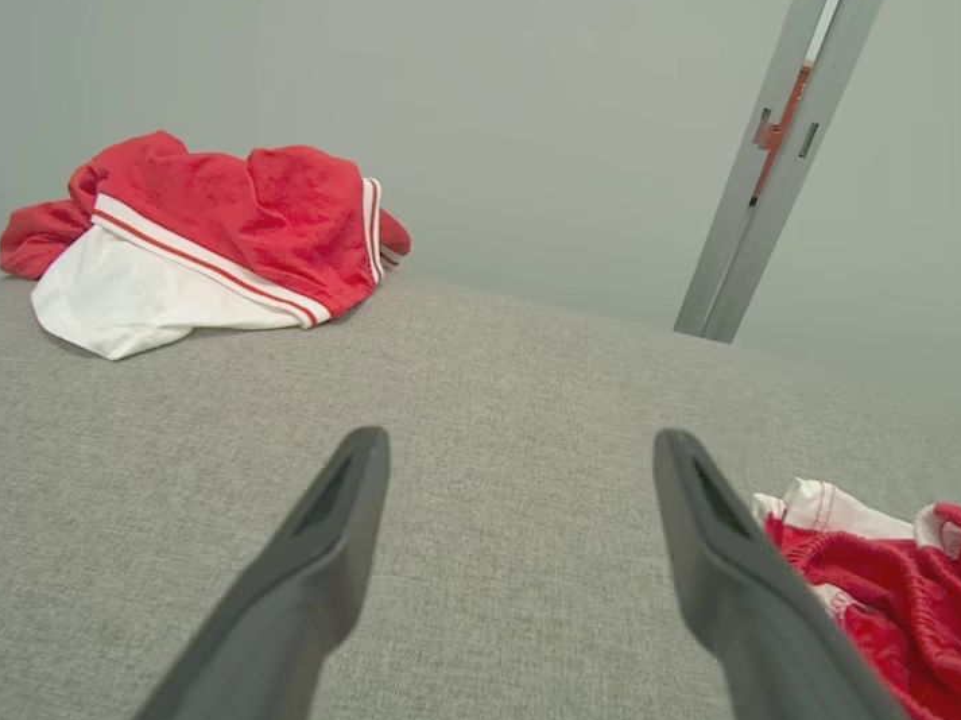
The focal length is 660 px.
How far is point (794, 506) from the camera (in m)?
0.266
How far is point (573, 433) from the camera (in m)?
0.326
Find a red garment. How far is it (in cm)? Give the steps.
Position in the image: (282, 211)
Endpoints: (70, 196), (405, 253)
Apparent span = sqrt((405 - 70)**2 + (253 - 196)**2) = 340 px
Real span ~ 22.5 cm
Distance = focal length * real span / apparent span = 660 * 22.5 / 340 = 43.7 cm
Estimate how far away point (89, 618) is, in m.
0.206
